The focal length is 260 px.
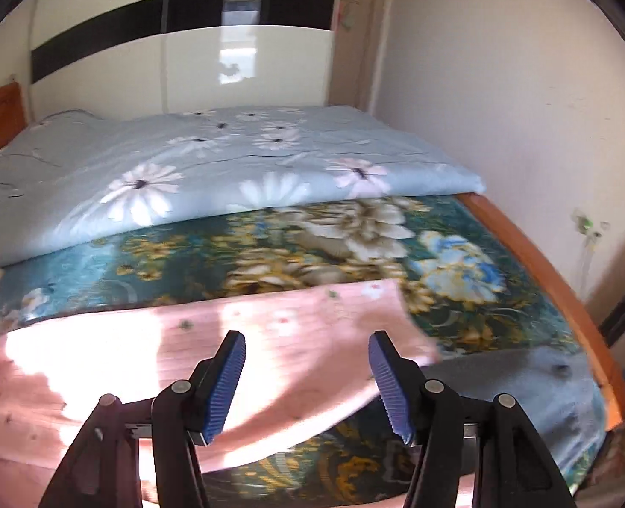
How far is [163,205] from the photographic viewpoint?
0.410 meters

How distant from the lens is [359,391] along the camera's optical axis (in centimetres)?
20.5

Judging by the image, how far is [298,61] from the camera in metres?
1.304

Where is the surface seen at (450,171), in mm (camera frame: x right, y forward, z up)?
(353, 584, 215)

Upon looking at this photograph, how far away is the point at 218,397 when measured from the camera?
75mm

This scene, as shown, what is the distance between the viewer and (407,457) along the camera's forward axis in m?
0.190

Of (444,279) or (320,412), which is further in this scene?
(444,279)

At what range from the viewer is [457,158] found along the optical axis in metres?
1.774

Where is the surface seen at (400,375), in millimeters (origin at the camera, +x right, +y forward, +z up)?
(31, 80, -41)

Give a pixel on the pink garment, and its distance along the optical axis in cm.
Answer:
(178,359), 24.1 cm

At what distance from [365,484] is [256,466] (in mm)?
104

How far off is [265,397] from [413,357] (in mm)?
147

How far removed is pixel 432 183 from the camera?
0.572 meters

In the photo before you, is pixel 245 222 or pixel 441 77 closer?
pixel 245 222

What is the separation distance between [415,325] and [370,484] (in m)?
0.210

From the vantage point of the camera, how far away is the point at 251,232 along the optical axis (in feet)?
1.435

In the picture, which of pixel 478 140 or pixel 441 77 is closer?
pixel 478 140

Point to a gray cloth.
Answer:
(541, 385)

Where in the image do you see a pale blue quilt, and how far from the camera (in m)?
(221,163), 0.529 m

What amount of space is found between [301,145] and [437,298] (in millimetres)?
485
